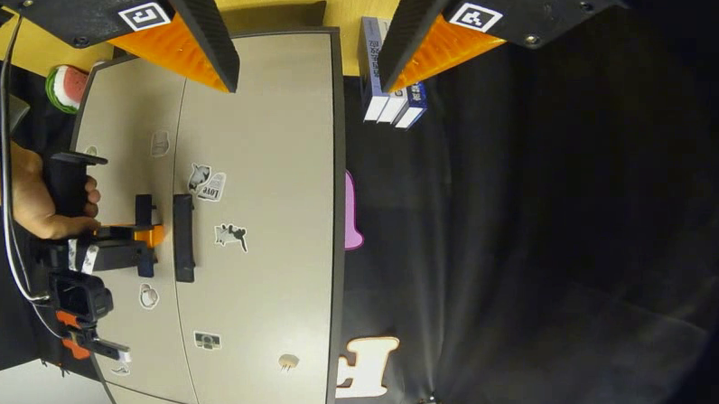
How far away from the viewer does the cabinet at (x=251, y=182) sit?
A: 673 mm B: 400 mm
B

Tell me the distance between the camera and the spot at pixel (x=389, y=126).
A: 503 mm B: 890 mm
B

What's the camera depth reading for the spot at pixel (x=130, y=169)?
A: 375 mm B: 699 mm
A

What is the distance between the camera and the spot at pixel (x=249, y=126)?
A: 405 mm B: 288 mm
A

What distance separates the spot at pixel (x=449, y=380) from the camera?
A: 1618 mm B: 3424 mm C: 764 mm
C

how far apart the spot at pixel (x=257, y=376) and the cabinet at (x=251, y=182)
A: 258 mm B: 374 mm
B

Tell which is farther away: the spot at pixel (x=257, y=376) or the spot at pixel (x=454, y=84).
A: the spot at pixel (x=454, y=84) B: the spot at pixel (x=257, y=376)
A

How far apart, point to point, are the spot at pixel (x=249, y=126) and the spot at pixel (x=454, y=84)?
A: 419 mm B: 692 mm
B

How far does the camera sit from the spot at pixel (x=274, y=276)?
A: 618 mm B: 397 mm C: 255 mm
B

